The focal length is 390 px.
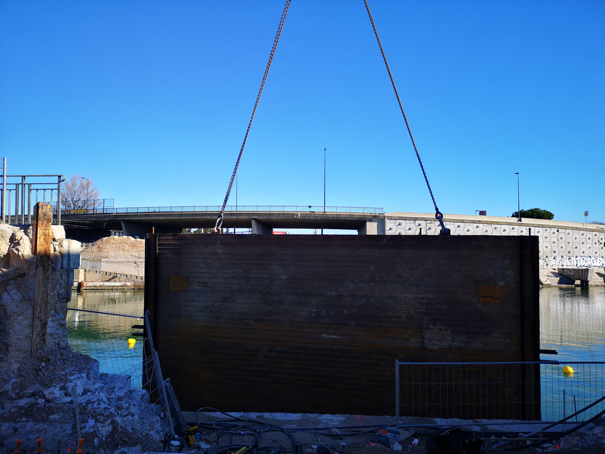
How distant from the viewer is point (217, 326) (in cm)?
724

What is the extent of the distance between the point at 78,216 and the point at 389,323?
5402cm

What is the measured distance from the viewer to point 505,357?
6.51 metres

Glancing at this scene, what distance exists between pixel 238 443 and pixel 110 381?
2.03m

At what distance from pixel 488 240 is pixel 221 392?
5.46m

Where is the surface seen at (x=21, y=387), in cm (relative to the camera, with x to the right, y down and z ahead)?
(-339, 194, 469)

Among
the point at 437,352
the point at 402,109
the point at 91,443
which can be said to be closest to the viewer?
the point at 91,443

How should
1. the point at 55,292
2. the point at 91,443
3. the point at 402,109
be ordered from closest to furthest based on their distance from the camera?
the point at 91,443 < the point at 55,292 < the point at 402,109

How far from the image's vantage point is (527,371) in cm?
639

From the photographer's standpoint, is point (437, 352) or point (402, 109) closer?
point (437, 352)

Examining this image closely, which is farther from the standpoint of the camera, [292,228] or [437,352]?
[292,228]

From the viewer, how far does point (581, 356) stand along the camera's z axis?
584 inches

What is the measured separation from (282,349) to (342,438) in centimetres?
189

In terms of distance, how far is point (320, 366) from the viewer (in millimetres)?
6844

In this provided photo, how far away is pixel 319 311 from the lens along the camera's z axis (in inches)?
274

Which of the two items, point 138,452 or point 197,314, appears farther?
point 197,314

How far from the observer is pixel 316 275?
705 centimetres

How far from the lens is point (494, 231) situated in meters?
52.5

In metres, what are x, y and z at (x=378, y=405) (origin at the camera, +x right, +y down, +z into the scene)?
(1.31, 3.05, 6.65)

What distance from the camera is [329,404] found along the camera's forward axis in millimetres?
6781

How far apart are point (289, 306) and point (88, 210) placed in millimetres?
58952

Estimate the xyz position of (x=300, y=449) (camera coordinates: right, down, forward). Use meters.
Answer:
(-0.03, 2.90, 5.07)

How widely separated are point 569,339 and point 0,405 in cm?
2102
